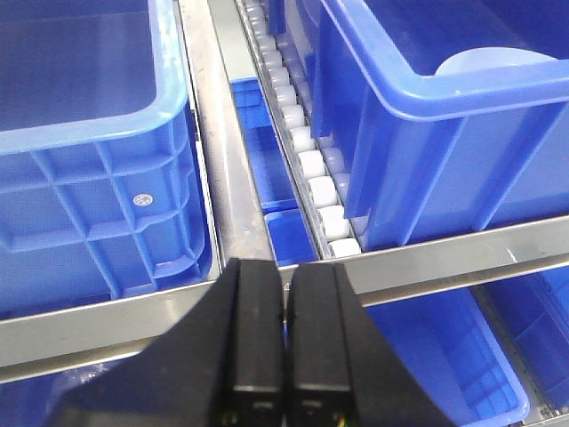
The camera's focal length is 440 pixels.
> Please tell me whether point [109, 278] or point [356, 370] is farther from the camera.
point [109, 278]
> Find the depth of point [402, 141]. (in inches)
10.0
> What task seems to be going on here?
The gripper seems to be positioned over a rack of containers, perhaps to pick something from one or put something in.
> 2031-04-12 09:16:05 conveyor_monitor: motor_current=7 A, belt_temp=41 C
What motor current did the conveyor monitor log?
The logged motor current was 7 A.
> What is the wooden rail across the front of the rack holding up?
The rail is metal, not wooden.
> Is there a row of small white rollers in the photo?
Yes, a row of white rollers runs along a metal track.
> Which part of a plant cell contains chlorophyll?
The chloroplasts
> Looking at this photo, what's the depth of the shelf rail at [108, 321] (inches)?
12.2
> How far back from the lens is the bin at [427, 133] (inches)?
9.7
